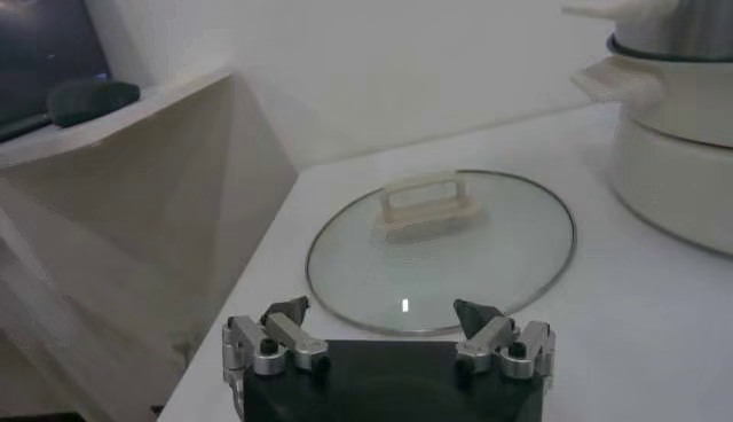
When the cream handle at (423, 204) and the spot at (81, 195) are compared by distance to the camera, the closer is the cream handle at (423, 204).
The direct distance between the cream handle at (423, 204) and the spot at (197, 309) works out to 0.752 meters.
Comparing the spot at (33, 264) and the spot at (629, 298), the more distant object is the spot at (33, 264).
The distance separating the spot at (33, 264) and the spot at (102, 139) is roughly 0.788 meters.
